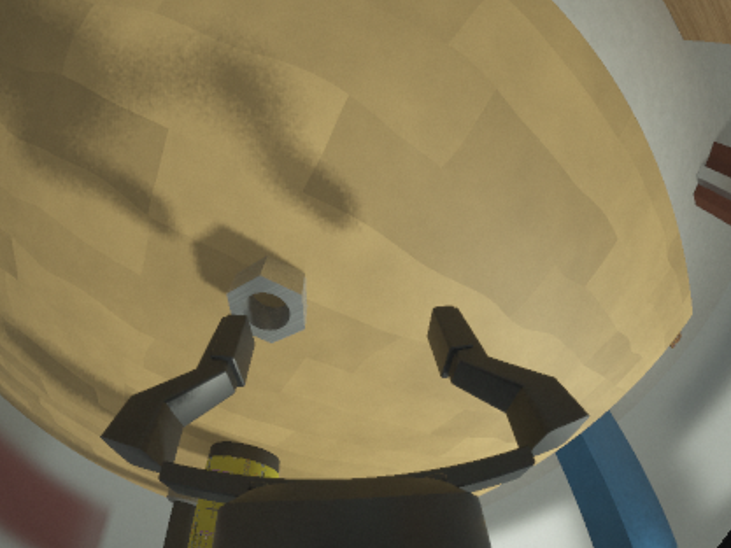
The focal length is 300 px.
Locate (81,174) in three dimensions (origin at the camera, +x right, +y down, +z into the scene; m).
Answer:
(-0.136, -0.046, 0.091)

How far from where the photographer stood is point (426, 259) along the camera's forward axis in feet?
0.441

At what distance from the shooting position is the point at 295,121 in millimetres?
97

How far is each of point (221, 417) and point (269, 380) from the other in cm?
7.0

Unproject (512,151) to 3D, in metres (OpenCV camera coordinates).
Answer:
(0.065, -0.051, 0.111)

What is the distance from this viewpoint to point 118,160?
9.2 cm

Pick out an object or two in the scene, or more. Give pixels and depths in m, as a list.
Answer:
- nut [274,282]: 0.113 m

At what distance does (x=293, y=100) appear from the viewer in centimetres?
9.3

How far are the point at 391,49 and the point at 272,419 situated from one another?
0.230 metres

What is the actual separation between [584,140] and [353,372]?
0.178 meters

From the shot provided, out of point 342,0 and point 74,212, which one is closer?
point 342,0

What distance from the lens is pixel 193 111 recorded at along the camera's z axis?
3.50 inches

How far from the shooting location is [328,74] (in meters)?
0.089

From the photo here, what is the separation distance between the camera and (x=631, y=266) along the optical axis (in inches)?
6.21

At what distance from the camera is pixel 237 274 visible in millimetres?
126

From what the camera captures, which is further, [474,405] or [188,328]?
[474,405]

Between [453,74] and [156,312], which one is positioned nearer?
[453,74]

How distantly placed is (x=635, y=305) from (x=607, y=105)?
0.175 metres
